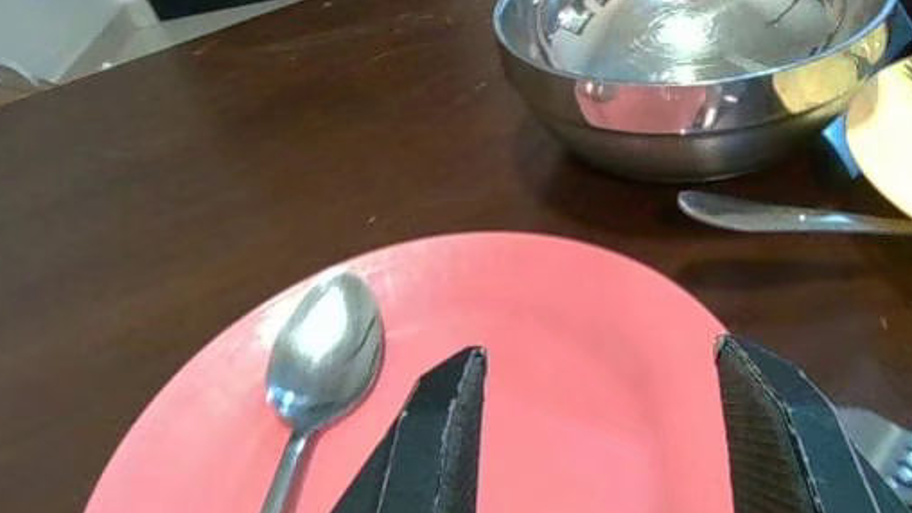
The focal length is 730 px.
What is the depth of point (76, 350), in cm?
31.1
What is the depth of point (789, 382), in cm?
9.0
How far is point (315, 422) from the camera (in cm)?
24.8
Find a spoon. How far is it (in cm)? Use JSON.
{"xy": [324, 366], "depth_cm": 25.4}
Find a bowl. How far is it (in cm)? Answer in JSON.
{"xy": [686, 49], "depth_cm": 35.7}
